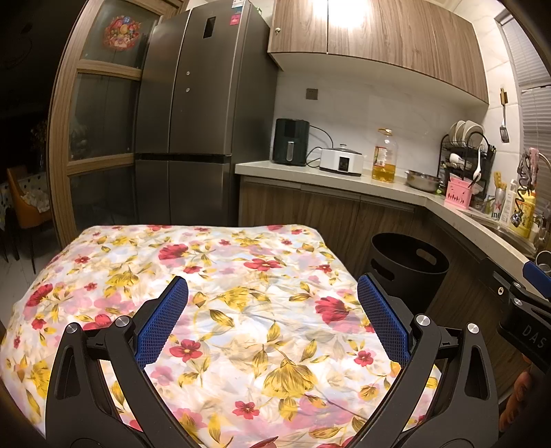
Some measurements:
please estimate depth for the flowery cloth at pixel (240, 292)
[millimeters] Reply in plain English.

The flowery cloth at pixel (240, 292) lies at roughly 349 millimeters from the camera.

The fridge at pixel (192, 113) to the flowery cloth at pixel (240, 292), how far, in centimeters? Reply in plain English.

From the fridge at pixel (192, 113) to the flowery cloth at pixel (240, 292) it is 92.1 centimeters.

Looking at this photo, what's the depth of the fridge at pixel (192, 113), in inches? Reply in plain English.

Measured from the camera, the fridge at pixel (192, 113) is 35.3 inches away.

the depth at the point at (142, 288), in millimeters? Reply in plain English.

Looking through the camera, the point at (142, 288) is about 309 millimeters away.

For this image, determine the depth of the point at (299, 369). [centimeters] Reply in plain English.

The camera is separated from the point at (299, 369) by 22.8 centimeters.

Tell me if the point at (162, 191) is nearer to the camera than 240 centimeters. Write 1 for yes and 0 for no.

1

